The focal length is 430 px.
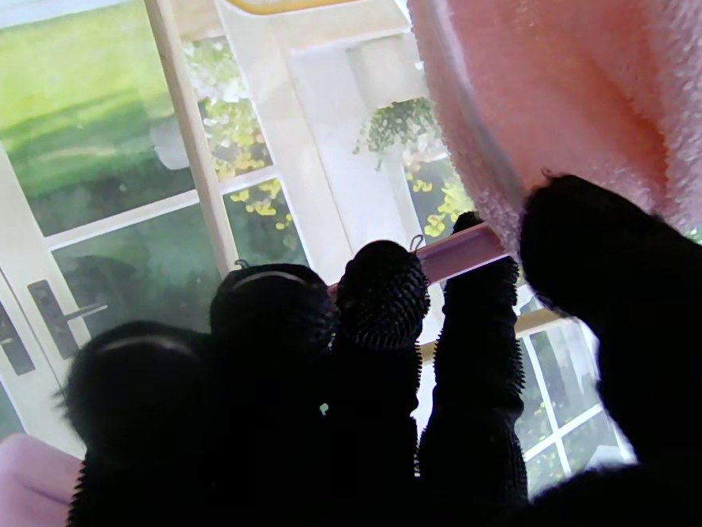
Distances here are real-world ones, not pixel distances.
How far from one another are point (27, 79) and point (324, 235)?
0.957 ft

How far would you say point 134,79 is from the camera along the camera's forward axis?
39.6 centimetres

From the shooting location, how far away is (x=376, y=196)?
17.98 inches

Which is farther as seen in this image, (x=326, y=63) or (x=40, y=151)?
(x=326, y=63)

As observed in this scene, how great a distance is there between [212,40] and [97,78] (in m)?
0.11

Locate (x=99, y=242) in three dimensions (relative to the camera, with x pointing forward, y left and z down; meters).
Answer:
(0.400, 0.229, -0.019)

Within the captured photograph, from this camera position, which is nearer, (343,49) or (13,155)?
(13,155)

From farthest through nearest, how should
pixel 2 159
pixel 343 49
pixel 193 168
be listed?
1. pixel 343 49
2. pixel 2 159
3. pixel 193 168

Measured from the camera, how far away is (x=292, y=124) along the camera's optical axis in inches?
16.97

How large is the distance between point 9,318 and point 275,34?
0.36 metres

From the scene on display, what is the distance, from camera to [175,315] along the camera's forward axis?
0.42m

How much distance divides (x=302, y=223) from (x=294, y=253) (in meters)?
0.03

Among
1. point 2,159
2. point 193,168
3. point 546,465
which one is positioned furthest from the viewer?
point 546,465

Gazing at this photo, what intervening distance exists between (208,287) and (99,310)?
9.9cm

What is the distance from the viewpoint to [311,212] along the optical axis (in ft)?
1.44

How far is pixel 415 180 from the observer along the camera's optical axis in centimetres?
46.8

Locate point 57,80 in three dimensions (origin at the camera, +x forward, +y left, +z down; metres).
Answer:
(0.382, 0.256, -0.160)

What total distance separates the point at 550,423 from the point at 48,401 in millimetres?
535

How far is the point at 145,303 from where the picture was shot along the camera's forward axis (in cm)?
41.2

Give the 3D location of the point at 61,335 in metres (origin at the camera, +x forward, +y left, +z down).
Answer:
(0.402, 0.264, 0.066)

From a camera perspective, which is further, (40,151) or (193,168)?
(40,151)

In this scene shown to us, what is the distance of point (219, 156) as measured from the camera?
0.41 metres

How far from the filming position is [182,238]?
0.41 meters
